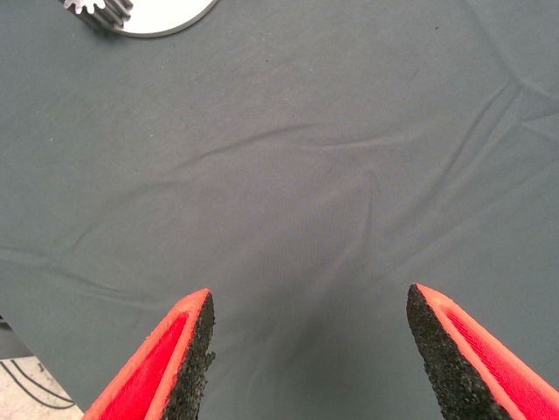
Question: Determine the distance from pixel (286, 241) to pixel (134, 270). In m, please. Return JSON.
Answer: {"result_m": 0.123}

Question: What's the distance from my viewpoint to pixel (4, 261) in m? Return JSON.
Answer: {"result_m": 0.264}

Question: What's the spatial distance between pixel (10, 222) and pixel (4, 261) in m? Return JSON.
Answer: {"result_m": 0.032}

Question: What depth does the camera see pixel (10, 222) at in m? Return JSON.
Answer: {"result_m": 0.261}

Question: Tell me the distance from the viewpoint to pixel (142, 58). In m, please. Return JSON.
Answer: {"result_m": 0.248}

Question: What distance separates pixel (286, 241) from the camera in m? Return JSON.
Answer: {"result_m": 0.266}

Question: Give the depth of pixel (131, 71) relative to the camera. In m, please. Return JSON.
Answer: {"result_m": 0.249}

